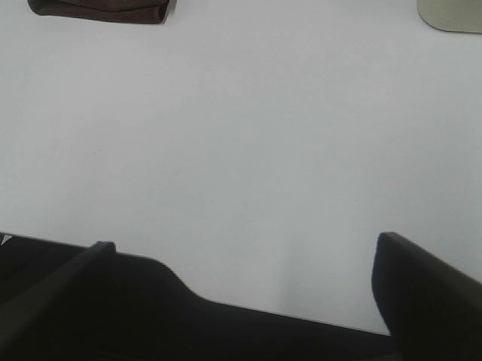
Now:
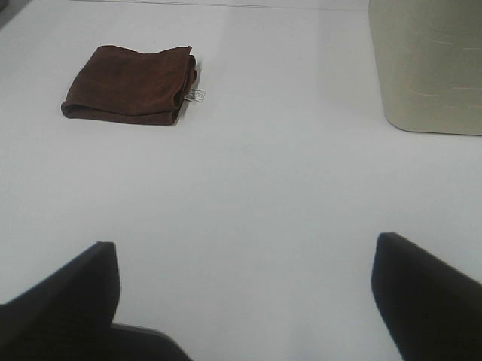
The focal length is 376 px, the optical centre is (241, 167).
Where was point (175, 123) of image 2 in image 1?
[163, 21]
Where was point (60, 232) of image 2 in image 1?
[43, 155]
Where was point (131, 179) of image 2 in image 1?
[116, 93]
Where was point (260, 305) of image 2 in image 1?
[259, 236]
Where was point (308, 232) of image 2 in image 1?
[314, 157]
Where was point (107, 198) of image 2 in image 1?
[90, 116]
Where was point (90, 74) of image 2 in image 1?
out of view
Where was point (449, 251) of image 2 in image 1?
[470, 179]
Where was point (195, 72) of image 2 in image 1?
out of view
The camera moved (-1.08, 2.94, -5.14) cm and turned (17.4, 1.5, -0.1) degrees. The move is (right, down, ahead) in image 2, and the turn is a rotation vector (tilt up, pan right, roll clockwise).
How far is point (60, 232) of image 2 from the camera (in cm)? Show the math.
Match in image 1: (43, 155)
Lens distortion: small
Corrected for the turn = (43, 155) rotated by (-17.4, -1.5, 0.1) degrees = (22, 272)
Parallax in y = 272 − 232 = 40 px
Pixels from centre = 272 − 167 = 105 px
Depth = (focal length × move down − pixels from centre × move ahead) / parallax = (376 × 2.94 − 105 × (-5.14)) / 40 = (1105.44 − (-539.7)) / 40 = 1645.14 / 40 = 41.1 cm
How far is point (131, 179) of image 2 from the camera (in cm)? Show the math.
Match in image 1: (116, 93)
Lens distortion: small
Corrected for the turn = (116, 93) rotated by (-17.4, -1.5, 0.1) degrees = (107, 208)
Parallax in y = 208 − 179 = 29 px
Pixels from centre = 208 − 167 = 41 px
Depth = (focal length × move down − pixels from centre × move ahead) / parallax = (376 × 2.94 − 41 × (-5.14)) / 29 = (1105.44 − (-210.74)) / 29 = 1316.18 / 29 = 45.4 cm
